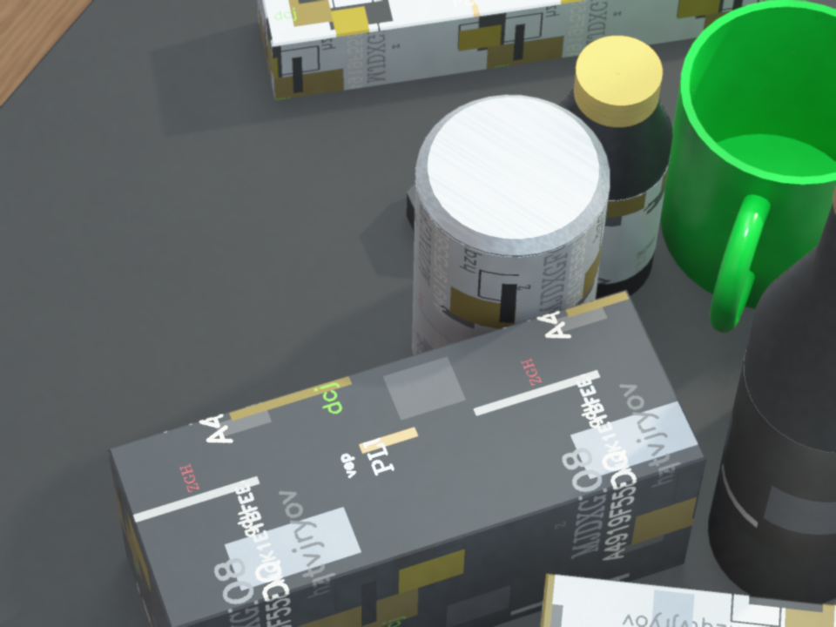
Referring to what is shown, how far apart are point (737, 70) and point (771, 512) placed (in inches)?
7.73

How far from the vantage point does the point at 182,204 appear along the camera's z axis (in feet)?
3.490

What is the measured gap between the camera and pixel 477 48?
3.562 ft

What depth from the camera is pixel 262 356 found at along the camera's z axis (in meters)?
1.028

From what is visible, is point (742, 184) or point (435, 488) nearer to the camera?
point (435, 488)

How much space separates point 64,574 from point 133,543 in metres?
0.061

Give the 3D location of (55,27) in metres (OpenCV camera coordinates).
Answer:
(-0.261, -0.206, 1.968)

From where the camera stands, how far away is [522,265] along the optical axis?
0.918 meters

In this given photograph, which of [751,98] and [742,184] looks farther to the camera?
[751,98]

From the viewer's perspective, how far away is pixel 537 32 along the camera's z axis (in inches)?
42.69

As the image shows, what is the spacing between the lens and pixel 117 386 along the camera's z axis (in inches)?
40.19

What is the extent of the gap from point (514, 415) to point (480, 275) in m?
0.049

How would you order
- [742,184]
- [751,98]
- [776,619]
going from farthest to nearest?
[751,98] > [742,184] > [776,619]

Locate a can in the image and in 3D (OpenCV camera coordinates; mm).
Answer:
[505, 218], at (29, -32, 916)

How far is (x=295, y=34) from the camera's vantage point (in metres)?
1.061

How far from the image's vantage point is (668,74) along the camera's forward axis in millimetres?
1099

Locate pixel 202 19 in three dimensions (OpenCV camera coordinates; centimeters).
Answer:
(-8.7, -11.9, 111.1)

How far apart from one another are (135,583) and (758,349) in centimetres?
25.0
